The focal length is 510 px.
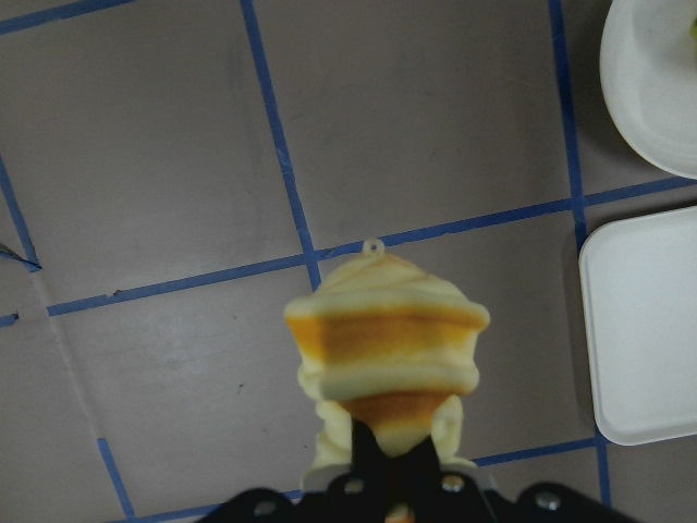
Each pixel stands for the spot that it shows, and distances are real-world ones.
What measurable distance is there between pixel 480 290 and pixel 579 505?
365 mm

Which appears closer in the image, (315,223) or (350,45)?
(350,45)

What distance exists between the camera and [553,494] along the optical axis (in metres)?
0.105

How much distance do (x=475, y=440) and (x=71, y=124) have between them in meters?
0.469

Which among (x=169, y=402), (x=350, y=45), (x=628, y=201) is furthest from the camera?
(x=169, y=402)

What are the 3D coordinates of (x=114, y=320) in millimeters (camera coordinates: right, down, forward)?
(-220, 55, 472)

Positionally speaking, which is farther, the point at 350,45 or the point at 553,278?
the point at 553,278

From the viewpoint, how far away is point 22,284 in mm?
464

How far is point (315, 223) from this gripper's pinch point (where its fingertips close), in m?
0.304

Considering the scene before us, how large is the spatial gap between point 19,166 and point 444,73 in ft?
1.220

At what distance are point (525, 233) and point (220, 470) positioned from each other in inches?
14.82

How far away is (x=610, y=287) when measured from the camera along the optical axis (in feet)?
1.497

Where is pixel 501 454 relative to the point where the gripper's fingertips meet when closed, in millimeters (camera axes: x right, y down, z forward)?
(138, 135, 344)

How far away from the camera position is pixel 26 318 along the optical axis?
0.472 m

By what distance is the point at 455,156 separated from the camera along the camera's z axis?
431mm

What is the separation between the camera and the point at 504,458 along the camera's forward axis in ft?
1.656

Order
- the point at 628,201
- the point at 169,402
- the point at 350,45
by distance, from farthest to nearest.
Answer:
the point at 169,402 > the point at 628,201 > the point at 350,45

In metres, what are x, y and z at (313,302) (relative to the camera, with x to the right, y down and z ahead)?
(-0.011, 0.012, 0.146)

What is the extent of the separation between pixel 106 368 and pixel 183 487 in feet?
0.484

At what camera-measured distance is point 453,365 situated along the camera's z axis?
14.3cm

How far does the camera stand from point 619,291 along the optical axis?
0.457 metres

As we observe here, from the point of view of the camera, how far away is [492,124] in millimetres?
424

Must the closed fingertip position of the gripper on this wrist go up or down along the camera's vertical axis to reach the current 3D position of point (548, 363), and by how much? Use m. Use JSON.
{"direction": "down", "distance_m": 0.038}

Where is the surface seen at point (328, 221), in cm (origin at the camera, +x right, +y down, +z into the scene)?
(-2.0, -3.5, 44.6)

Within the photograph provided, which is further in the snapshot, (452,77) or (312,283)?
(312,283)

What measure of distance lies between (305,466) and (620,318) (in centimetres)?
33.4

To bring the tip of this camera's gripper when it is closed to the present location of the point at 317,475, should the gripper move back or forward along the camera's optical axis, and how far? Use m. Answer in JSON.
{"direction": "back", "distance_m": 0.029}
